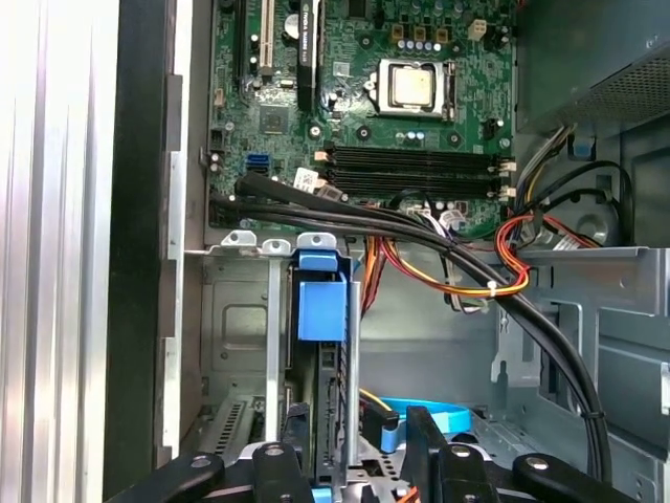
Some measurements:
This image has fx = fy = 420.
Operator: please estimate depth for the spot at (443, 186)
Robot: About 33.2 centimeters.
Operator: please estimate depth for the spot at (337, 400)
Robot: About 19.2 centimeters.
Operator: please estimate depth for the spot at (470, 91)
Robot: About 34.3 centimeters.
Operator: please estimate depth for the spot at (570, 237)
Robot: About 30.6 centimeters.
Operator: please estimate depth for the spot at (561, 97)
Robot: About 29.6 centimeters.
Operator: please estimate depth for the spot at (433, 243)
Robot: About 27.6 centimeters.
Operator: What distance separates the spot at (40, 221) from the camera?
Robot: About 32.2 centimeters.
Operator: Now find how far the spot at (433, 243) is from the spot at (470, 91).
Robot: About 15.2 centimeters.
